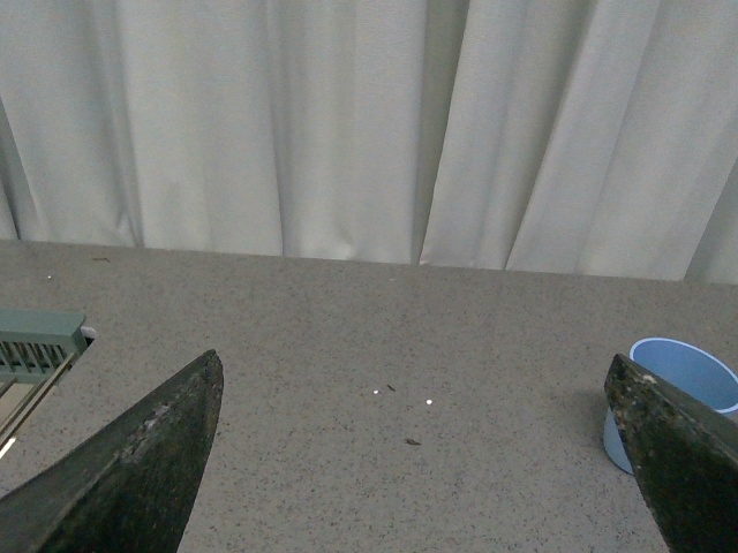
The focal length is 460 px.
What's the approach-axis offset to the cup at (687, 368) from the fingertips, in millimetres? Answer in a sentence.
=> Along the gripper's pointing direction, the cup at (687, 368) lies ahead of the fingertips by 218 mm.
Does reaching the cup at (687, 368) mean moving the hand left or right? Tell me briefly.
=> The cup at (687, 368) lies to the gripper's right.
